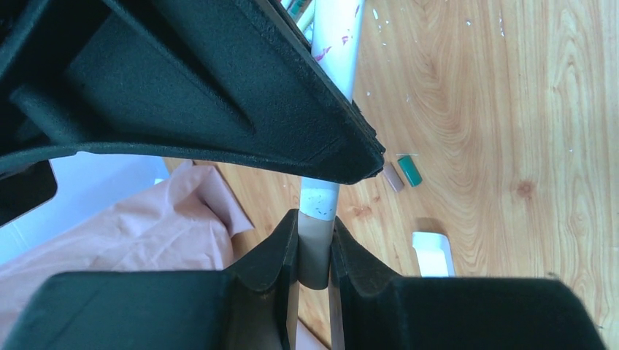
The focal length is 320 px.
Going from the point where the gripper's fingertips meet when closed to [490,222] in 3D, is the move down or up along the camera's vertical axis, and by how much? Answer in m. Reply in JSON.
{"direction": "down", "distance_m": 0.023}

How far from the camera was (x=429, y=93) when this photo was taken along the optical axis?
0.908 feet

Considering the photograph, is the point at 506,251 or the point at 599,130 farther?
the point at 506,251

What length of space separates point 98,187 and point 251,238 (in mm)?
298

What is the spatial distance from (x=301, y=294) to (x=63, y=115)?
0.49 metres

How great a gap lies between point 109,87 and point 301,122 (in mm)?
51

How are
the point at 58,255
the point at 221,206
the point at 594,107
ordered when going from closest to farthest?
1. the point at 594,107
2. the point at 58,255
3. the point at 221,206

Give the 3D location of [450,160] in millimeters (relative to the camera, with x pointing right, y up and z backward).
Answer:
(124, 17, -289)

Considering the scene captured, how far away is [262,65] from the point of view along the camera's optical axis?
0.256ft

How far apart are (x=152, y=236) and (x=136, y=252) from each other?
0.03 metres

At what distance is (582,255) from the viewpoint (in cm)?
25.7

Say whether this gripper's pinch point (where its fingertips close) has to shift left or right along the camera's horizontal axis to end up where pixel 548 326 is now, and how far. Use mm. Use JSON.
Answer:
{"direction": "right", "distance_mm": 24}

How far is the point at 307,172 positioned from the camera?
3.57 inches

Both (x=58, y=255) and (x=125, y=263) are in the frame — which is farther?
(x=125, y=263)

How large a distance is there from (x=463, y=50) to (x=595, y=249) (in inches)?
7.52

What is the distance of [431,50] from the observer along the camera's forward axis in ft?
0.86

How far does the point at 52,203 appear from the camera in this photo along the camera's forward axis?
51.6 cm

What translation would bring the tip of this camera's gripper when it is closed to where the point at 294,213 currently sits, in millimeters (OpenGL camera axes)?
(-8, 3, 12)

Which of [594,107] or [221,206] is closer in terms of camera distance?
[594,107]

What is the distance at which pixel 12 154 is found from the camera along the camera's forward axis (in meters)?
0.08

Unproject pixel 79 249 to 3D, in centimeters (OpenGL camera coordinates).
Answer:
(-29.9, -9.1, -39.4)

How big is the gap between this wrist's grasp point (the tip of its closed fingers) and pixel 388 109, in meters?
0.19

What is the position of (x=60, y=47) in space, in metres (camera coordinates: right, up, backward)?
(-0.060, 0.031, -0.073)

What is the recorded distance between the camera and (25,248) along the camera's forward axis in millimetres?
490

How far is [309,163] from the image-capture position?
0.09 meters

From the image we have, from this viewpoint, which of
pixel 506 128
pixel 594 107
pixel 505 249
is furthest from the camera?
pixel 505 249

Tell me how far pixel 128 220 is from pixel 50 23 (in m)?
0.41
